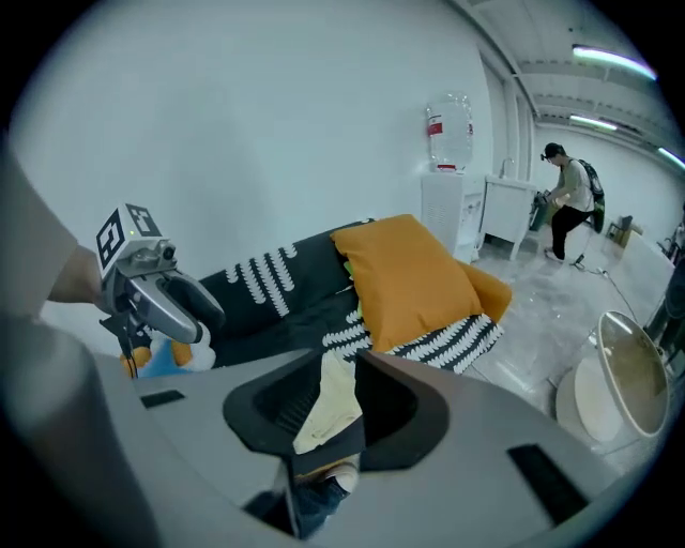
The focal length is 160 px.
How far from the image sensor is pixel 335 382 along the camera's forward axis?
41.7cm

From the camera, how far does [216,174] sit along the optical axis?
46.7 centimetres

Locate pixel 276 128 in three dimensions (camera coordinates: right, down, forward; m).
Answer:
(-0.252, -0.565, 0.486)

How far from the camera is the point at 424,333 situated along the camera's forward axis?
437mm

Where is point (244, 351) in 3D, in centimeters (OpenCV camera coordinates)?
(-40.2, 32.8, 57.9)

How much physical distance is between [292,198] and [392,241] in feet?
1.46

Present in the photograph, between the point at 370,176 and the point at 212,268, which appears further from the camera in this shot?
the point at 370,176

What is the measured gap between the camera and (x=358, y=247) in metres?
0.55

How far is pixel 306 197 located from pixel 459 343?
82.2 cm

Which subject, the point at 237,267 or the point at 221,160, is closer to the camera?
the point at 221,160

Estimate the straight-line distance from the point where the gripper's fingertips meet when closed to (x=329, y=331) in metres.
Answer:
0.52

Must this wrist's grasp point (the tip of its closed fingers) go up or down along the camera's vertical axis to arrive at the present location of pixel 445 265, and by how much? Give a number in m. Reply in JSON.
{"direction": "up", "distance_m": 0.076}

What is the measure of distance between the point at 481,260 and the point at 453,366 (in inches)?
60.18

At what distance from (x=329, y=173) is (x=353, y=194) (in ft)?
0.52

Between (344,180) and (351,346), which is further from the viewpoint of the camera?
(344,180)

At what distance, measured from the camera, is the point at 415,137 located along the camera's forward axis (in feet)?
2.44

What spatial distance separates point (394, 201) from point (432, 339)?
74.6cm

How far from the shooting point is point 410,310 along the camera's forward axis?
0.42m

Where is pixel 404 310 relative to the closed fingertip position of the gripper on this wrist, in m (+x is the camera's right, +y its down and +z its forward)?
(0.178, 0.051, 0.312)

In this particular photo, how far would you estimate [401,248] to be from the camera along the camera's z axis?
527mm

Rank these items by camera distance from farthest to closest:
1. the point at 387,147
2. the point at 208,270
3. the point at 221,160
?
1. the point at 387,147
2. the point at 208,270
3. the point at 221,160

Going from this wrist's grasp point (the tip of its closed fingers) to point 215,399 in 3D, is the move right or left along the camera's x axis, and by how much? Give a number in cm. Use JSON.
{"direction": "left", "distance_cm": 4.0}

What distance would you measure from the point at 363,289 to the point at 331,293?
1.056 ft

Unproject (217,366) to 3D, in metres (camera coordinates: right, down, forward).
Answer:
(-0.514, 0.391, 0.524)

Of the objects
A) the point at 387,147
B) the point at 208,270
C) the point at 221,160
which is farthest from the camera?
the point at 387,147

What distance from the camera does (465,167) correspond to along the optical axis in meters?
0.70

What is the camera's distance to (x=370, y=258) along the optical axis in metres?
0.50
